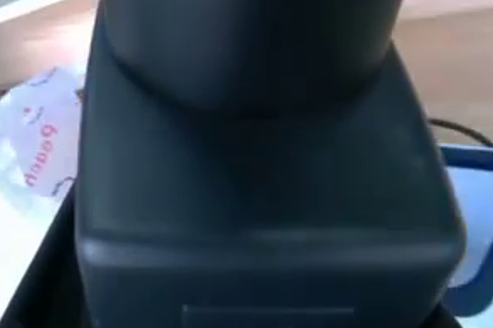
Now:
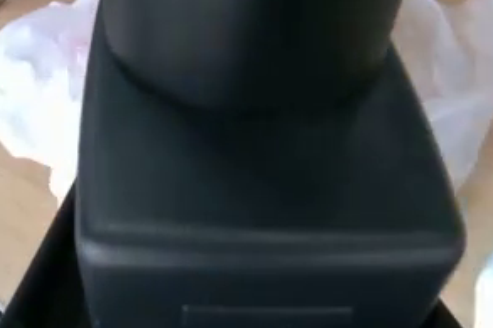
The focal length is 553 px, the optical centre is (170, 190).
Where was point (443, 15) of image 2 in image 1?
hidden
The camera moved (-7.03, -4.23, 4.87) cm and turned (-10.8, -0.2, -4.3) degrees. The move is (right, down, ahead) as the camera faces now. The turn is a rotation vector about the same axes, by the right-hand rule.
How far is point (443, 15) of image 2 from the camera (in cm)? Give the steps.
In image 1: hidden, so can't triangulate
Depth by eye ≈ 34.2 cm
